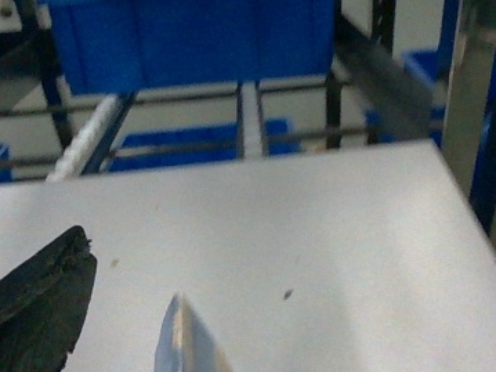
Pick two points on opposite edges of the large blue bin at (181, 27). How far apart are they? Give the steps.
Real size ≈ 45.0 cm
Edge pixels: (55, 39), (331, 14)
Size in pixels = √((331 − 55)² + (39 − 14)²) = 277 px
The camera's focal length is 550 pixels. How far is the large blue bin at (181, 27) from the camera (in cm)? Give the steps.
Depth = focal length × real size ÷ size in pixels = 550 × 45.0 ÷ 277 = 89.4 cm
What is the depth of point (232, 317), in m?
0.363
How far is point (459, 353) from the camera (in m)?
0.328
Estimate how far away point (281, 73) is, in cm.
93.4
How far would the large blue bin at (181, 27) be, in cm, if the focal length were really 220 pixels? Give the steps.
Depth = focal length × real size ÷ size in pixels = 220 × 45.0 ÷ 277 = 35.7 cm
